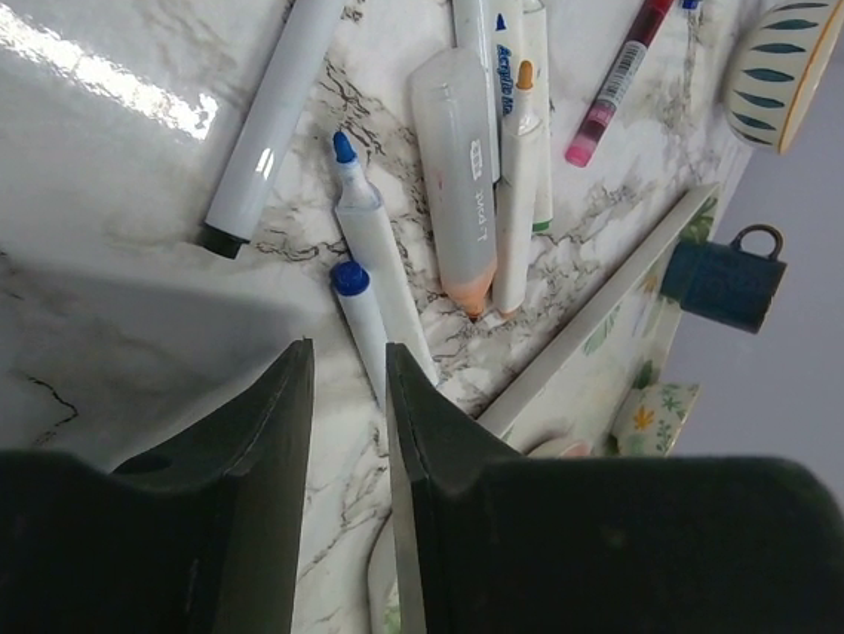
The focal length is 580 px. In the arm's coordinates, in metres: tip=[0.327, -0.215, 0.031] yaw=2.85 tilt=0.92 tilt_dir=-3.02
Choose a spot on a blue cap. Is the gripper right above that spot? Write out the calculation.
Blue cap: at (349, 278)
Spot straight below the gripper: (304, 333)
Gap right in the picture ≈ 0.011 m
Gap up in the picture ≈ 0.015 m
Picture right, in the arm's axes = (cos(yaw), sin(yaw)) = (cos(2.85), sin(2.85)) = (-0.958, 0.287)
Picture up, in the arm's axes = (-sin(yaw), cos(yaw)) = (-0.287, -0.958)
Move = gap right * picture right + gap up * picture up = 0.011 * (-0.958, 0.287) + 0.015 * (-0.287, -0.958) = (-0.015, -0.011) m
Target = tip + move = (0.327, -0.215) + (-0.015, -0.011) = (0.312, -0.226) m
Distance to move = sqrt((-0.015)^2 + (-0.011)^2) = 0.019 m
Lined up (within 0.02 m)? 0.019 < 0.02, so yes
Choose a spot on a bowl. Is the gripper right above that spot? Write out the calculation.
Bowl: at (780, 61)
Spot straight below the gripper: (304, 333)
Gap right in the picture ≈ 0.396 m
Gap up in the picture ≈ 0.020 m
Picture right, in the arm's axes = (cos(yaw), sin(yaw)) = (cos(2.85), sin(2.85)) = (-0.958, 0.287)
Picture up, in the arm's axes = (-sin(yaw), cos(yaw)) = (-0.287, -0.958)
Move = gap right * picture right + gap up * picture up = 0.396 * (-0.958, 0.287) + 0.020 * (-0.287, -0.958) = (-0.385, 0.094) m
Target = tip + move = (0.327, -0.215) + (-0.385, 0.094) = (-0.058, -0.121) m
Distance to move = sqrt((-0.385)^2 + 0.094^2) = 0.396 m
Lined up (within 0.02 m)? 0.396 >= 0.02, so no
